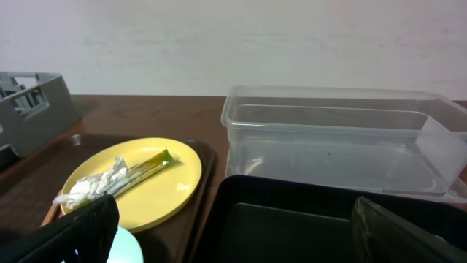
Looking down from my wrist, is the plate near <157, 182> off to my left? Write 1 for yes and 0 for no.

1

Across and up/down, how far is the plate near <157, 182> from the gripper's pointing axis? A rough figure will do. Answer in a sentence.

The sideways and vertical offset from the gripper's axis to the plate near <157, 182> is 4in left and 5in down.

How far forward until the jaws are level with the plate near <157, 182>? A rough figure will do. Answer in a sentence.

In the pointing direction, the distance still to close between the jaws and the plate near <157, 182> is 8in.

